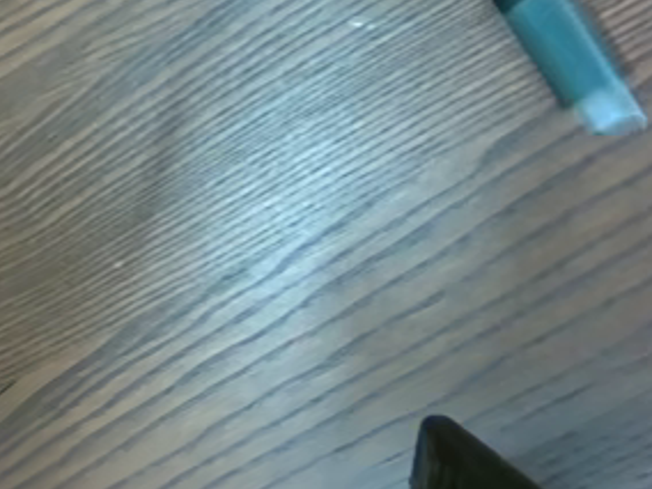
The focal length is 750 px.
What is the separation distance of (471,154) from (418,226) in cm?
3.0

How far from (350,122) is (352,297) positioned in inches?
2.44

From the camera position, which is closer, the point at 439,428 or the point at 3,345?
the point at 439,428

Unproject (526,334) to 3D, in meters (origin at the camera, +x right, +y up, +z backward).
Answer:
(0.065, -0.029, -0.268)

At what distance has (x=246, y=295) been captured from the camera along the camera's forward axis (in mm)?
276

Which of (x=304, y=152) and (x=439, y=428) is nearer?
(x=439, y=428)

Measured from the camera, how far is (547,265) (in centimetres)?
26.6

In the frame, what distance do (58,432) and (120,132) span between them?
0.394 ft

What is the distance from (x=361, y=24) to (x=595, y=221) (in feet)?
0.338

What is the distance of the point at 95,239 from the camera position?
0.280m

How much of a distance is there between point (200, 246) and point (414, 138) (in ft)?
0.283

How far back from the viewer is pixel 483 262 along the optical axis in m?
0.268

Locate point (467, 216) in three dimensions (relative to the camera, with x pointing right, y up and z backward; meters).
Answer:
(0.047, 0.010, -0.267)

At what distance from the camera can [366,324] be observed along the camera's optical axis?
0.272m

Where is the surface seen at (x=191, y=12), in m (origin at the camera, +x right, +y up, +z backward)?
(-0.051, 0.088, -0.272)

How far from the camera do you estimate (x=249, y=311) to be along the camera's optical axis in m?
0.276

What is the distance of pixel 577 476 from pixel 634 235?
0.267 feet

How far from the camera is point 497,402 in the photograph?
270 millimetres

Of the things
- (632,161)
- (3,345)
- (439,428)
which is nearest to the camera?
(439,428)

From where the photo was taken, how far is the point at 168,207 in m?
0.277

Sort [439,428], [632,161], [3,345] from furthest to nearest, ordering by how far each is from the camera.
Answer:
[3,345] → [632,161] → [439,428]

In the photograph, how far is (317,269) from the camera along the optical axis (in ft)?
0.896
